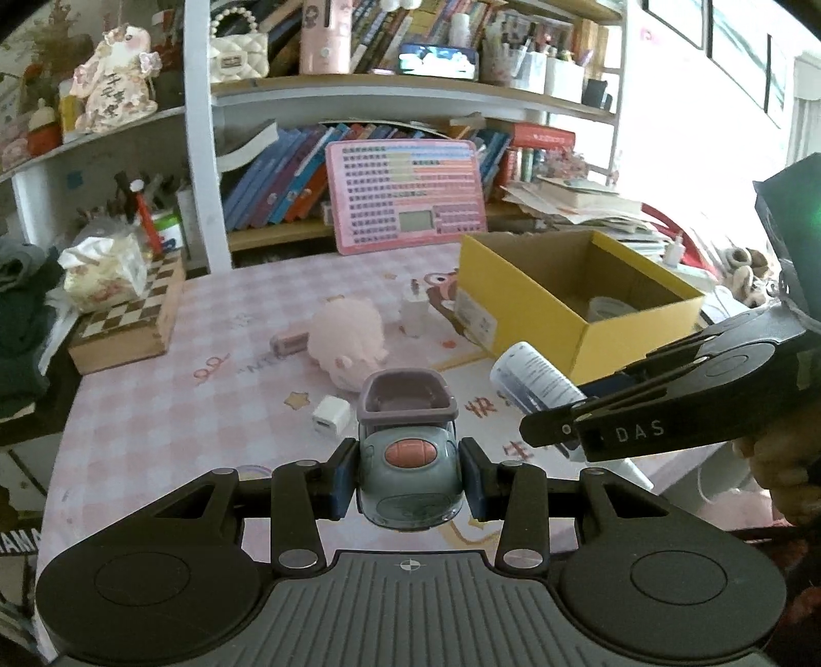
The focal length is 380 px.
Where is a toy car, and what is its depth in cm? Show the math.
Position in the image: (407, 462)
Endpoints: (360, 449), (457, 449)
Apparent size = 457 - 360 = 97 px
Real size ~ 3.3 cm
Depth = focal length * real size / apparent size = 380 * 3.3 / 97 = 12.9 cm
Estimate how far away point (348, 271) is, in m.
0.618
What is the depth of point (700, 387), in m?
0.098
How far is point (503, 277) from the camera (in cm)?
38.6
